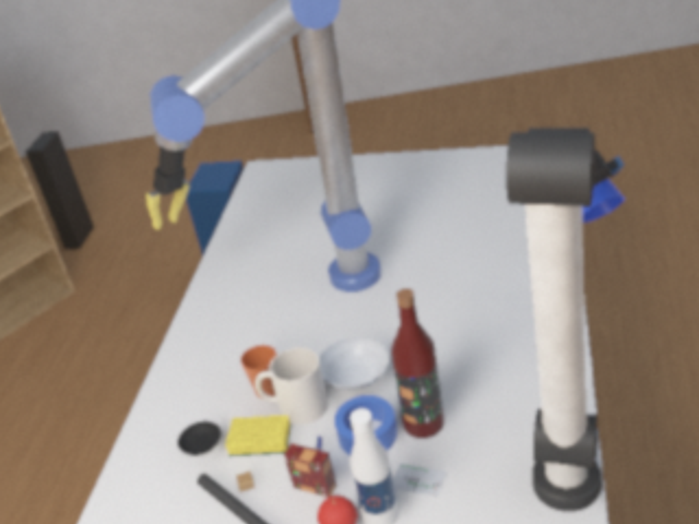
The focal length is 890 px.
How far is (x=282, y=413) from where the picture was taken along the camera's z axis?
1.678m

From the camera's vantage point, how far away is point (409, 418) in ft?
5.156

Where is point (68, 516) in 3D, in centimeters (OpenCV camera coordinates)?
(-74.6, 67.4, 237.6)

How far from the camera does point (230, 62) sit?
1.604 metres

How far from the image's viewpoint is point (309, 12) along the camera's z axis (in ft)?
5.262

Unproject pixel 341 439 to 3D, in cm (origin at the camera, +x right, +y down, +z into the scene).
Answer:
(-1.4, 31.4, 157.6)

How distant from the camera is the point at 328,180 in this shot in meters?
1.833

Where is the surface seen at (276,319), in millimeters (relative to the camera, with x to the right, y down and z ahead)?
(-159, 125, 1933)

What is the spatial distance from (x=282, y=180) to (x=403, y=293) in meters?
1.049

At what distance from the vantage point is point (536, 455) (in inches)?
54.25

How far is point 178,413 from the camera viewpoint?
174.1 centimetres

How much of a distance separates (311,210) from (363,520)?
3.256ft

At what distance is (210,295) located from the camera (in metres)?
2.041

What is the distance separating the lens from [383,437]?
1559 millimetres
